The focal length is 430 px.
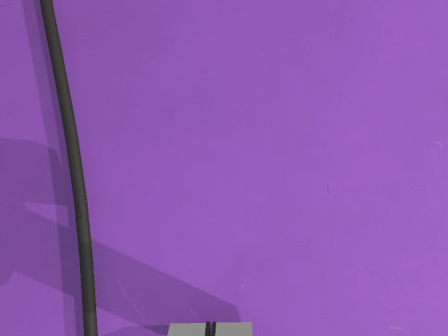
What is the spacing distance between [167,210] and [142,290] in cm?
2.9

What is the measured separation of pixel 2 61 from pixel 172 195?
0.279ft

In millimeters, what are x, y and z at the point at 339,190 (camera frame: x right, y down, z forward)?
(38, 7, 141)

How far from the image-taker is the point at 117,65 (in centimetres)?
15.8

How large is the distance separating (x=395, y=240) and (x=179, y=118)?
84 millimetres

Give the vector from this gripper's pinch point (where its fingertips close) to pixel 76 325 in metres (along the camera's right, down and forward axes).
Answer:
(-0.047, 0.001, 0.012)

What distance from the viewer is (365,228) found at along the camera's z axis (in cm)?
13.8

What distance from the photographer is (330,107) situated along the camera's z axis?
5.66 inches

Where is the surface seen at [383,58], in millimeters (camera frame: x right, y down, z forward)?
(54, -37, 142)

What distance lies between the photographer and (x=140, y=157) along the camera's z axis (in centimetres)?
15.3

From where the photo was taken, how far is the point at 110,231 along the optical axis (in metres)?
0.153

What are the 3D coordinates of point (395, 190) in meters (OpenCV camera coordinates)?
(0.056, 0.008, 0.138)

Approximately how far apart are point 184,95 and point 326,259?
7.5 cm

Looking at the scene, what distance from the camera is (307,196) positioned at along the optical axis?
0.467 ft

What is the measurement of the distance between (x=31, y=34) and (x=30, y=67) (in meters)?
0.013

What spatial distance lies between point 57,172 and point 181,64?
60 millimetres

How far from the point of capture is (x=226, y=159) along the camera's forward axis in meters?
0.148

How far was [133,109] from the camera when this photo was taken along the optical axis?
0.156 m

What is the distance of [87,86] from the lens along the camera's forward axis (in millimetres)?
160
